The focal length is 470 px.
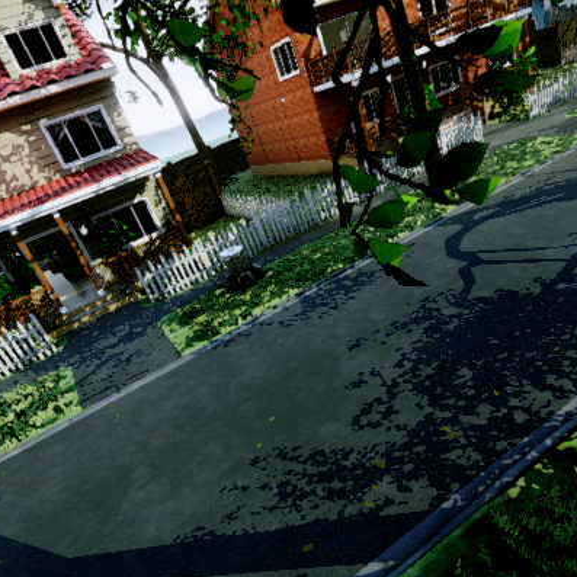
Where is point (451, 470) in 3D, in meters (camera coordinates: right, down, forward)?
(1.86, 2.09, 5.02)

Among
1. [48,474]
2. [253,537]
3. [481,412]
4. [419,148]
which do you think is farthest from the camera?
[48,474]

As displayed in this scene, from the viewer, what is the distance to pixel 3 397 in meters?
11.3

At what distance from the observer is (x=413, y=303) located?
29.2 ft

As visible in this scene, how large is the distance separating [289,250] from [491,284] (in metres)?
6.99

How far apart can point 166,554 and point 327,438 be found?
96.7 inches

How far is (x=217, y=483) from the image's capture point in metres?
6.14

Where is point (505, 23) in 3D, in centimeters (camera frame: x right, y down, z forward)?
(52, -62, 115)

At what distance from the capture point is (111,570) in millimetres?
5373

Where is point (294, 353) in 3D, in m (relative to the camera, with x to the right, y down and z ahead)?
(0.13, 1.28, 8.69)

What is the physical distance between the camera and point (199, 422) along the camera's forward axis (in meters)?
7.66

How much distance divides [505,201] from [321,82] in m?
11.7

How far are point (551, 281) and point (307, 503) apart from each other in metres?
5.76

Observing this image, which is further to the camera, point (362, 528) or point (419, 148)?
point (362, 528)

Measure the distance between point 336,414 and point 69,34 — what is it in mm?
14610

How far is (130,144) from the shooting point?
16429 millimetres

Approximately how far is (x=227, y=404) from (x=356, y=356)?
237cm

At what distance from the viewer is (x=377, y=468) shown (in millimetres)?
5404

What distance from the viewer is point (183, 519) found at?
226 inches

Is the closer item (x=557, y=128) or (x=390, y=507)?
(x=390, y=507)

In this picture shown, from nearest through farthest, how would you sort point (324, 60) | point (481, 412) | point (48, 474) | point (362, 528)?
1. point (362, 528)
2. point (481, 412)
3. point (48, 474)
4. point (324, 60)

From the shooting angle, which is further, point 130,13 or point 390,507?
point 130,13

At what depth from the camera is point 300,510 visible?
522cm
